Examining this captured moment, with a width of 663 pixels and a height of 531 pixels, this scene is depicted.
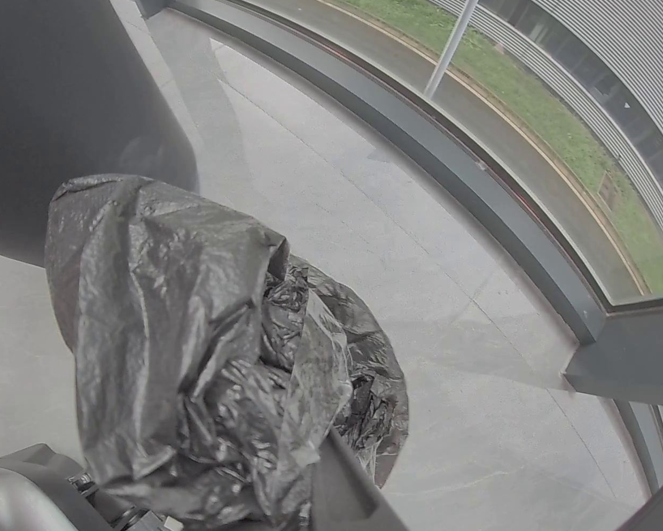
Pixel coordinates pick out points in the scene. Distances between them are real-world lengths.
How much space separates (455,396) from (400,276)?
0.224 metres

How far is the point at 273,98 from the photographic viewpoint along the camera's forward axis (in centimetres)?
50.2

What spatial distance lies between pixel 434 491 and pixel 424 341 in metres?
0.271

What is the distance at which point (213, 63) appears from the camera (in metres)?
0.517

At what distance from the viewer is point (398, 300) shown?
1.461ft

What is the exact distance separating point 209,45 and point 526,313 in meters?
0.901

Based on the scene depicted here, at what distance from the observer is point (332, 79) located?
0.472 m

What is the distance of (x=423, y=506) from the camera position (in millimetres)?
384

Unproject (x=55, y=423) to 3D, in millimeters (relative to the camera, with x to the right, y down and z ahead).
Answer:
(-576, 347, 357)

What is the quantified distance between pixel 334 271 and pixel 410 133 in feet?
0.901

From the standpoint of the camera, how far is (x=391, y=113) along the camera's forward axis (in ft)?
1.522

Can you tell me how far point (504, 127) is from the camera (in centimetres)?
39.8

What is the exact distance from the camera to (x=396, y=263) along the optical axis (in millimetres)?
453

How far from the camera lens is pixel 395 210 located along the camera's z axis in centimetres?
47.0

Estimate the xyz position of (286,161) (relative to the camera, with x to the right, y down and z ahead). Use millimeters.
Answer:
(-78, -186, 475)

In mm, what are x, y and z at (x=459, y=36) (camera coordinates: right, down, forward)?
(205, -339, 332)

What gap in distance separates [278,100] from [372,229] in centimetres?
32.3

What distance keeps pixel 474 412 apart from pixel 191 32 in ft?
3.505
